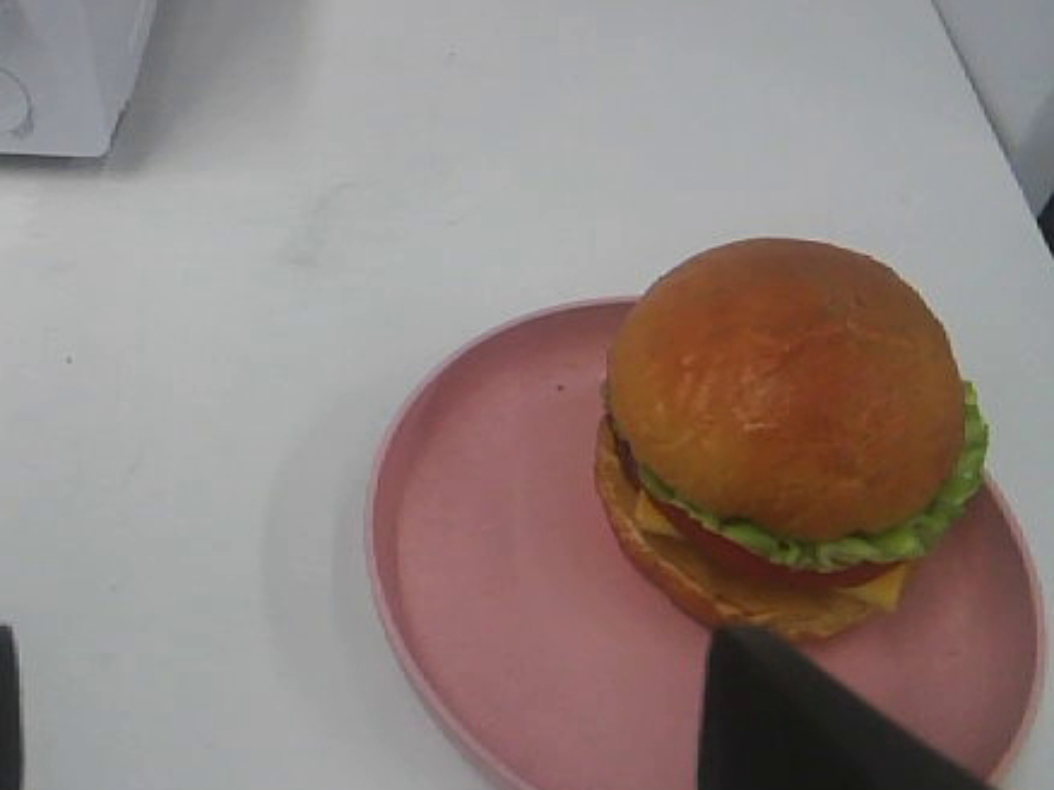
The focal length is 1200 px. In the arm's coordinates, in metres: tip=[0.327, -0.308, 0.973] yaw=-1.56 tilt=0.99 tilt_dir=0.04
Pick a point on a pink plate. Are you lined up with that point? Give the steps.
Pink plate: at (511, 612)
Spot straight below the gripper: below the picture
Offset right in the picture ≈ 0.041 m
Offset up in the picture ≈ 0.127 m
Picture right, in the arm's axes = (cos(yaw), sin(yaw)) = (cos(-1.56), sin(-1.56)) = (0.011, -1.000)
Picture up, in the arm's axes = (-sin(yaw), cos(yaw)) = (1.000, 0.011)
Move = offset right × picture right + offset up × picture up = 0.041 × (0.011, -1.000) + 0.127 × (1.000, 0.011) = (0.127, -0.040) m
Goal = tip + move = (0.327, -0.308) + (0.127, -0.040) = (0.454, -0.348) m
Length of the move = √(0.127² + (-0.040)²) = 0.133 m
Lined up (within 0.02 m)? 0.133 ≥ 0.02, so no
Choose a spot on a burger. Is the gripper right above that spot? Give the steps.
Burger: at (788, 429)
Spot straight below the gripper: below the picture
Offset right in the picture ≈ 0.114 m
Offset up in the picture ≈ 0.142 m
Picture right, in the arm's axes = (cos(yaw), sin(yaw)) = (cos(-1.56), sin(-1.56)) = (0.011, -1.000)
Picture up, in the arm's axes = (-sin(yaw), cos(yaw)) = (1.000, 0.011)
Move = offset right × picture right + offset up × picture up = 0.114 × (0.011, -1.000) + 0.142 × (1.000, 0.011) = (0.143, -0.112) m
Goal = tip + move = (0.327, -0.308) + (0.143, -0.112) = (0.470, -0.420) m
Length of the move = √(0.143² + (-0.112)²) = 0.182 m
Lined up (within 0.02 m)? 0.182 ≥ 0.02, so no
